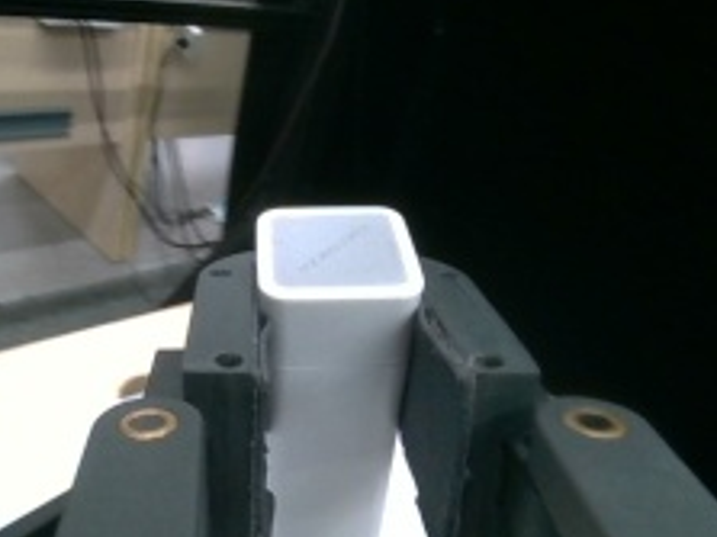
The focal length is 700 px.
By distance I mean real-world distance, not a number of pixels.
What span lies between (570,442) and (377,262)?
38 mm

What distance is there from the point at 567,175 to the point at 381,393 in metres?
1.292

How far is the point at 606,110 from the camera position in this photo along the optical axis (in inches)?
49.31

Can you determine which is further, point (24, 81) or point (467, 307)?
point (24, 81)

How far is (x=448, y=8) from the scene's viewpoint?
55.95 inches

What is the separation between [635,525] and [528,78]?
4.450ft

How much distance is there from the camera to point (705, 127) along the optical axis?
1.155m

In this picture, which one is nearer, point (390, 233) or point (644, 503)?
point (644, 503)

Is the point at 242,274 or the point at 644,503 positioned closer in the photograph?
the point at 644,503

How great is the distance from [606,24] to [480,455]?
1.274 metres

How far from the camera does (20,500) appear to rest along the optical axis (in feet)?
1.074

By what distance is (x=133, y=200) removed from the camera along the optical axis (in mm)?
1638

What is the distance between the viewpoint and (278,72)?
1.445 meters

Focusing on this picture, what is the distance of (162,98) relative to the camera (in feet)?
5.151

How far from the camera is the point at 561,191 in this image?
134.0 cm

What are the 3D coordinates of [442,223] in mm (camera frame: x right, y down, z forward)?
(171, -96, 1534)

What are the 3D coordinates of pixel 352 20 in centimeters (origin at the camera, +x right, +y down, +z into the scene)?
(-1.8, -49.0, 139.7)

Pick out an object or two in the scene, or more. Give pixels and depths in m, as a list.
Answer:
- white rounded-square plastic tube (332, 419): 0.099 m
